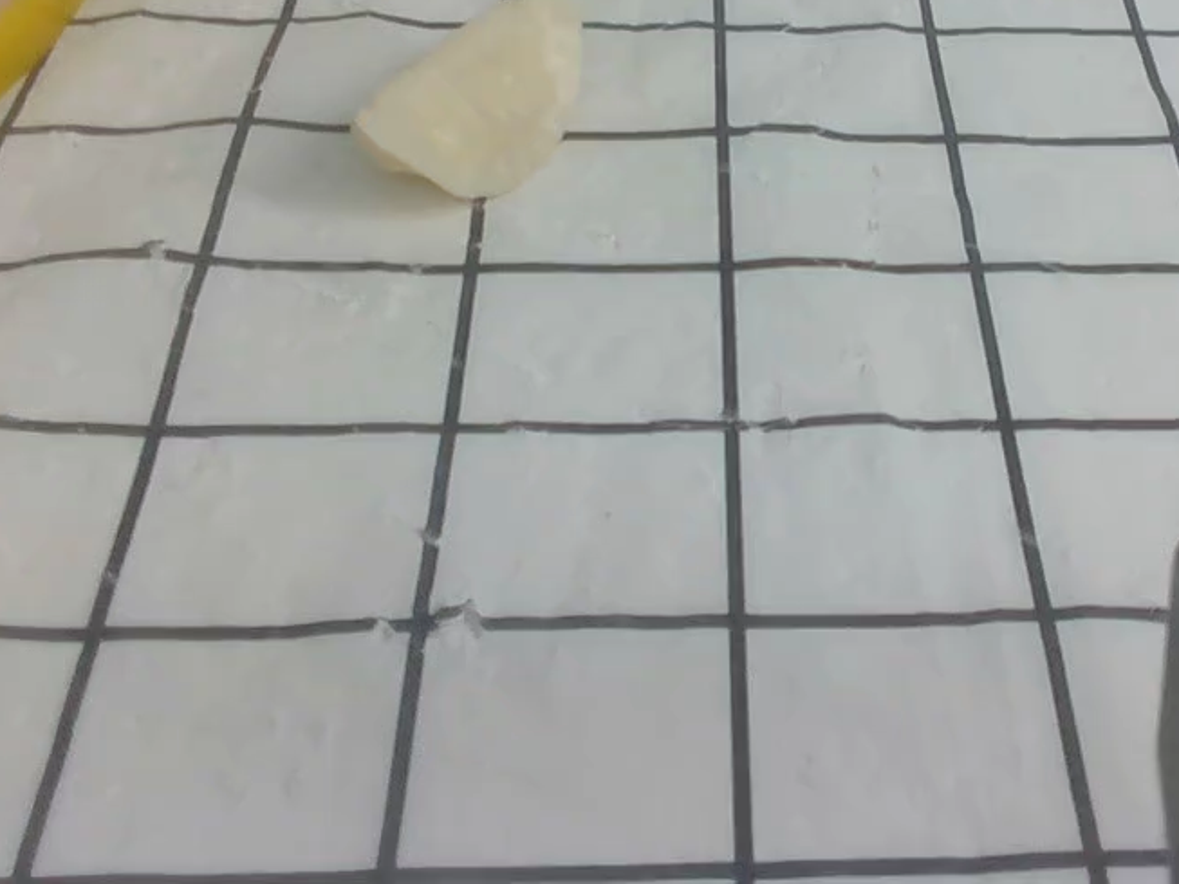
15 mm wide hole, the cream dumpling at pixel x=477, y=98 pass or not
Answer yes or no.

no

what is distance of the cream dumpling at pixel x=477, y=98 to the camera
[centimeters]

approximately 32.1 cm

